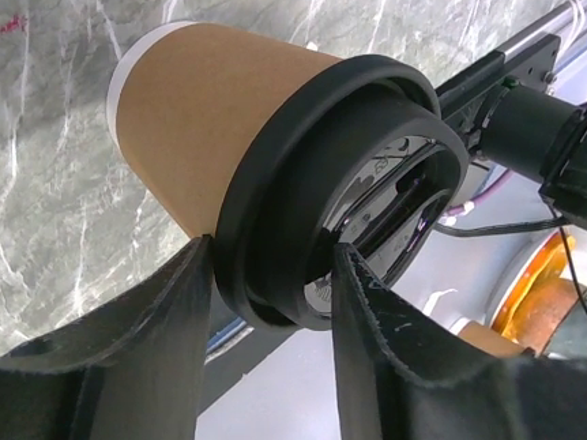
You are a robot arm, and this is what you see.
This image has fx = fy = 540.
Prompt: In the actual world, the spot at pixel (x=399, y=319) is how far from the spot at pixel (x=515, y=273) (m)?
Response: Roughly 0.662 metres.

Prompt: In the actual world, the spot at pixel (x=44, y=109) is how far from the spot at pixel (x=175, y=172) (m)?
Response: Roughly 0.059 metres.

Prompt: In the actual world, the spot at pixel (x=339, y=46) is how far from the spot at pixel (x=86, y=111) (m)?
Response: Roughly 0.134 metres.

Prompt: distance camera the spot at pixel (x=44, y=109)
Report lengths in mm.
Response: 174 millimetres, roughly.

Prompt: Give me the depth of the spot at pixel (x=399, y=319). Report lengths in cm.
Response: Maybe 9.1 centimetres.

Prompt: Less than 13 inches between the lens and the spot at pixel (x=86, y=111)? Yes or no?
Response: yes

